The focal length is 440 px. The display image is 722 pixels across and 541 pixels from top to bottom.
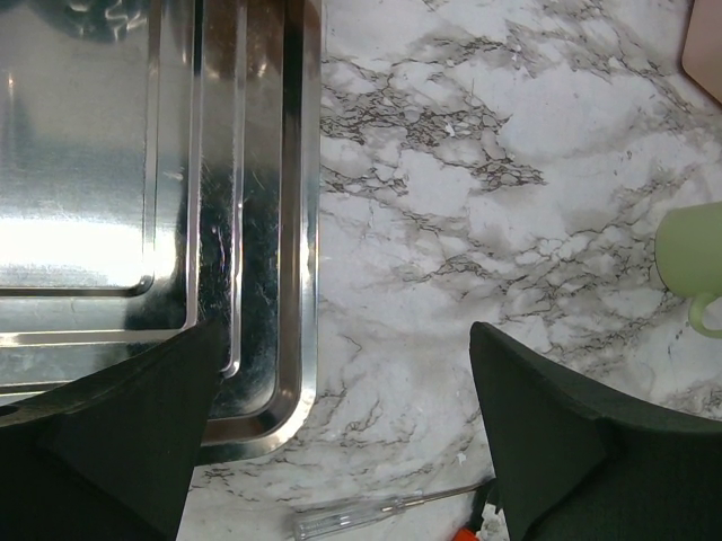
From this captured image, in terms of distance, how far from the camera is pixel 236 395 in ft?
0.784

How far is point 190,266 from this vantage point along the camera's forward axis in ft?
0.760

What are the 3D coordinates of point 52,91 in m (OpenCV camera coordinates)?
(-0.149, -0.088, 0.208)

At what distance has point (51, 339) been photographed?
0.206 metres

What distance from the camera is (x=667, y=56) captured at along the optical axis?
1.321ft

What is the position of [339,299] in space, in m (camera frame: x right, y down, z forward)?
(-0.015, 0.014, 0.266)

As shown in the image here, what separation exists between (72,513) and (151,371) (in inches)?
1.28

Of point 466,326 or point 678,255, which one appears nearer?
point 466,326

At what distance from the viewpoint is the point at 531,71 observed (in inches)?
13.15

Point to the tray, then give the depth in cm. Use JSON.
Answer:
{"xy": [170, 168], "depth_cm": 22.9}

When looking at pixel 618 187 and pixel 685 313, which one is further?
pixel 685 313

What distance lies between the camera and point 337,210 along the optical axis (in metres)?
0.267

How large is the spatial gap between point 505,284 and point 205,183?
21.2 cm

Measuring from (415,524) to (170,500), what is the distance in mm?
217

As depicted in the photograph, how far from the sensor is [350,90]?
0.272 metres

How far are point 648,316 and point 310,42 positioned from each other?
0.351 meters

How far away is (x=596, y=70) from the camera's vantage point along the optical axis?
363mm

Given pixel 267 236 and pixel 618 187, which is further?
pixel 618 187
